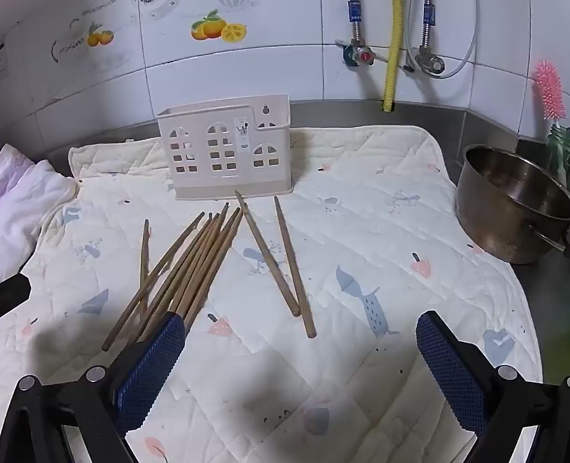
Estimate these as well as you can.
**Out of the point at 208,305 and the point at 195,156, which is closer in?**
The closer one is the point at 208,305.

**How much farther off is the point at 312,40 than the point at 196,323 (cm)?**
by 16.9 centimeters

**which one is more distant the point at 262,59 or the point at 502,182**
The point at 262,59.

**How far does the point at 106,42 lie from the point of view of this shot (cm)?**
Around 38.1 centimeters.

